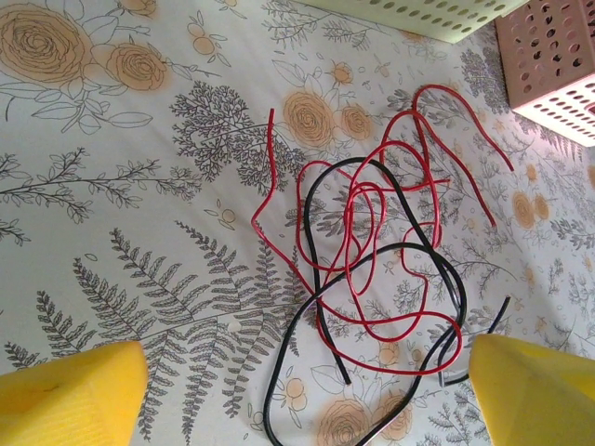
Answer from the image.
**Question:** Calculate the gripper-frame translation, excluding approach, that aligns the gripper with the green basket located at (x=442, y=20). (Unit: millimeters) A rough figure will do.
**Answer:** Right 121 mm and up 94 mm.

**Question:** State the gripper-frame displacement from the fingertips to the pink basket located at (x=546, y=37). (Unit: millimeters) A rough figure will do.
**Answer:** Right 247 mm, up 83 mm and forward 343 mm.

**Question:** how far forward along the gripper's pointing direction is the green basket located at (x=442, y=20) relative to the finger tips
(Unit: millimeters) A rough figure will do.
**Answer:** ~288 mm.

